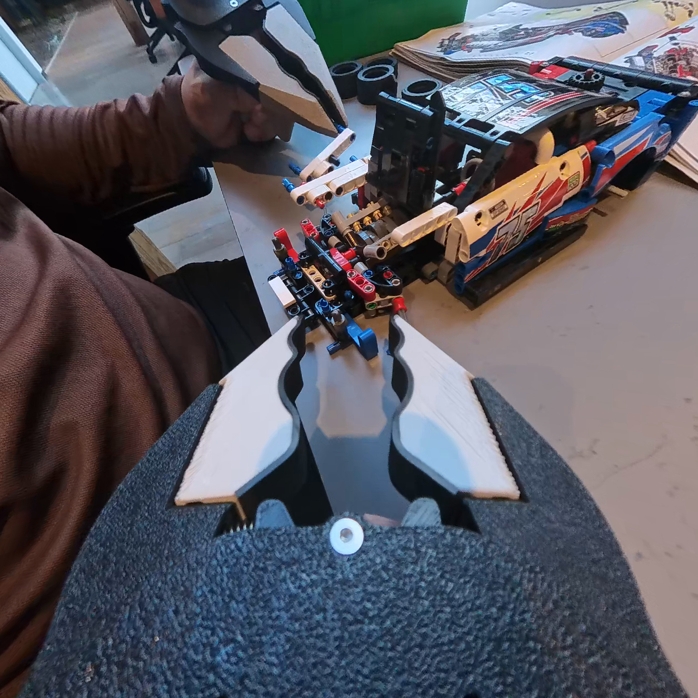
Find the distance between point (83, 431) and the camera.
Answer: 0.166 meters
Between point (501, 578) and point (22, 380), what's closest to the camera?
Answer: Point (501, 578)
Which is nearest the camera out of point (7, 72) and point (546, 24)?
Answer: Point (546, 24)
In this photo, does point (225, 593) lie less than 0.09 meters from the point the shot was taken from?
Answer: Yes
